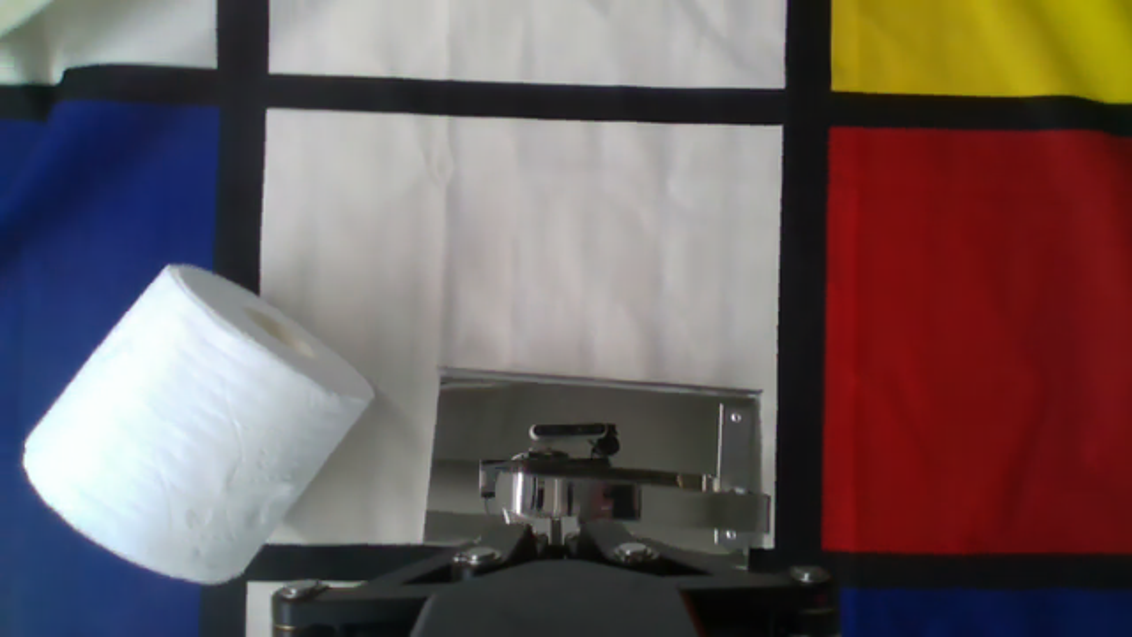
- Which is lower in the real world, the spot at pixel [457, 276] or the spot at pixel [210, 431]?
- the spot at pixel [457, 276]
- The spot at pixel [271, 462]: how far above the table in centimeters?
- 8.9 centimeters
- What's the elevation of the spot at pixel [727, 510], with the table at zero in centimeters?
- 8.3 centimeters
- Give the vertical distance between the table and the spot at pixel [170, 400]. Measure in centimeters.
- 10.4 centimeters
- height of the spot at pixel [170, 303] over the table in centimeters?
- 9.6 centimeters
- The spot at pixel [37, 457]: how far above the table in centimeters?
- 9.5 centimeters
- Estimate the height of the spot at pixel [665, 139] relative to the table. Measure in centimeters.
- 0.0 centimeters
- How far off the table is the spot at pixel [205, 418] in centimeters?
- 10.3 centimeters
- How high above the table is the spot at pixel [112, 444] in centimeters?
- 10.4 centimeters
